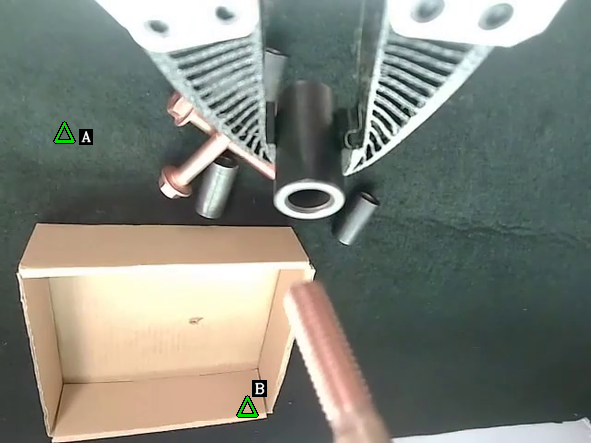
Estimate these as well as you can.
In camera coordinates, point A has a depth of 8.8 inches.
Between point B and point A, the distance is 9.8 inches.
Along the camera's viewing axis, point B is 13.7 inches out.
